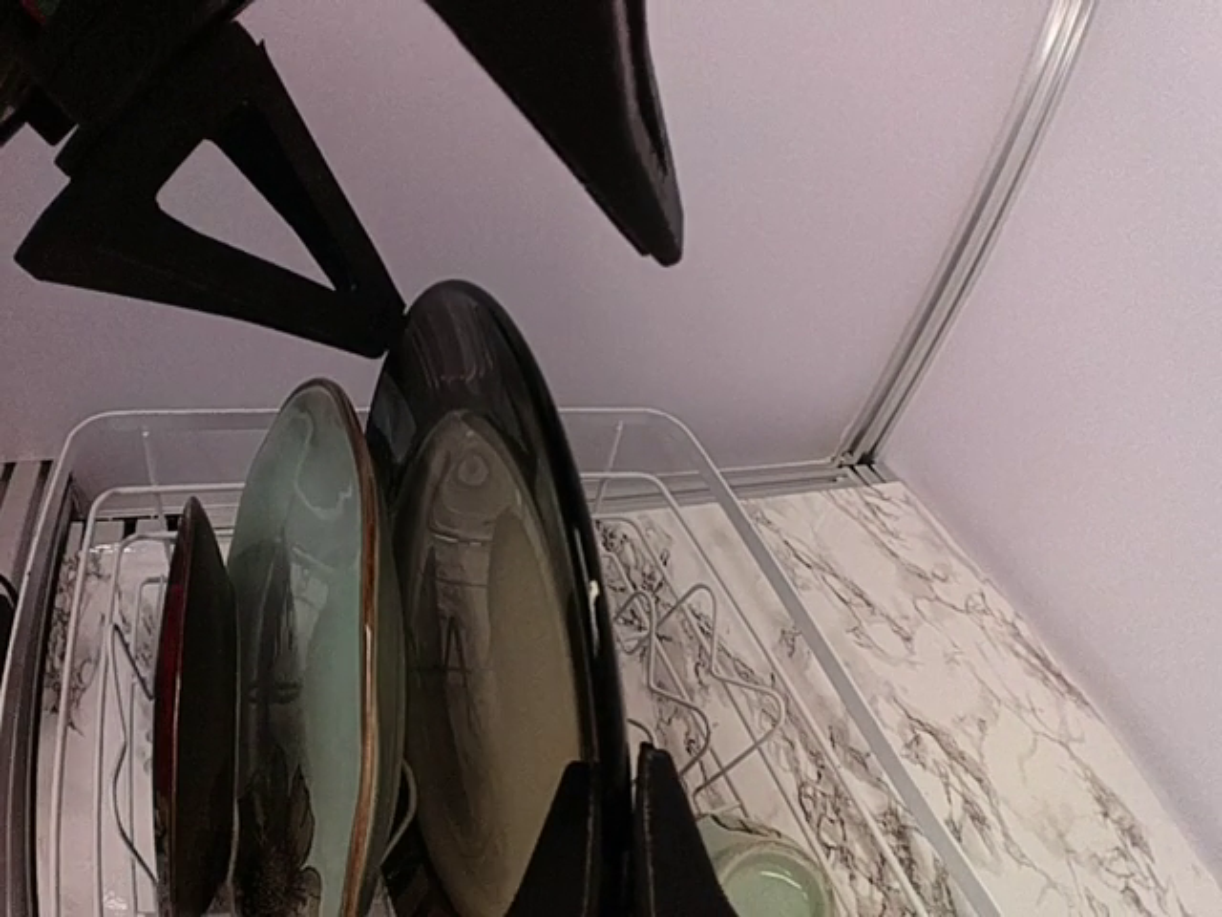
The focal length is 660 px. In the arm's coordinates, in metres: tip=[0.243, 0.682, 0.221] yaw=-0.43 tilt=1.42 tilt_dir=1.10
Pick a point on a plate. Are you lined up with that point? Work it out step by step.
Plate: pixel (516, 698)
Spot straight below the gripper: (601, 787)
Offset right in the image ≈ -0.012 m
Offset up in the image ≈ 0.026 m
Image right, in the arm's axes = (cos(yaw), sin(yaw)) = (cos(-0.43), sin(-0.43)) = (0.909, -0.417)
Image up, in the arm's axes = (-sin(yaw), cos(yaw)) = (0.417, 0.909)
Move = offset right · image right + offset up · image up = -0.012 · (0.909, -0.417) + 0.026 · (0.417, 0.909) = (0.000, 0.029) m
Target = tip + move = (0.243, 0.682) + (0.000, 0.029) = (0.243, 0.711) m
Distance to move = √(0.000² + 0.029²) = 0.029 m
Lined up (within 0.02 m)? 0.029 ≥ 0.02, so no
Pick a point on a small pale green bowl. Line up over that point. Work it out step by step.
Small pale green bowl: pixel (770, 877)
Spot straight below the gripper: (601, 787)
Offset right in the image ≈ 0.098 m
Offset up in the image ≈ 0.028 m (measured in the arm's xy plane; from this camera angle, the point appears below the landing spot)
Image right, in the arm's axes = (cos(yaw), sin(yaw)) = (cos(-0.43), sin(-0.43)) = (0.909, -0.417)
Image up, in the arm's axes = (-sin(yaw), cos(yaw)) = (0.417, 0.909)
Move = offset right · image right + offset up · image up = 0.098 · (0.909, -0.417) + 0.028 · (0.417, 0.909) = (0.101, -0.015) m
Target = tip + move = (0.243, 0.682) + (0.101, -0.015) = (0.344, 0.667) m
Distance to move = √(0.101² + (-0.015)²) = 0.102 m
Lined up before the move (within 0.02 m)? 0.102 ≥ 0.02, so no
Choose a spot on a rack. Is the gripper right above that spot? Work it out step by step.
Rack: pixel (690, 640)
Spot straight below the gripper: (601, 787)
Offset right in the image ≈ 0.115 m
Offset up in the image ≈ 0.205 m
Image right, in the arm's axes = (cos(yaw), sin(yaw)) = (cos(-0.43), sin(-0.43)) = (0.909, -0.417)
Image up, in the arm's axes = (-sin(yaw), cos(yaw)) = (0.417, 0.909)
Move = offset right · image right + offset up · image up = 0.115 · (0.909, -0.417) + 0.205 · (0.417, 0.909) = (0.190, 0.138) m
Target = tip + move = (0.243, 0.682) + (0.190, 0.138) = (0.433, 0.820) m
Distance to move = √(0.190² + 0.138²) = 0.235 m
Lined up (within 0.02 m)? 0.235 ≥ 0.02, so no
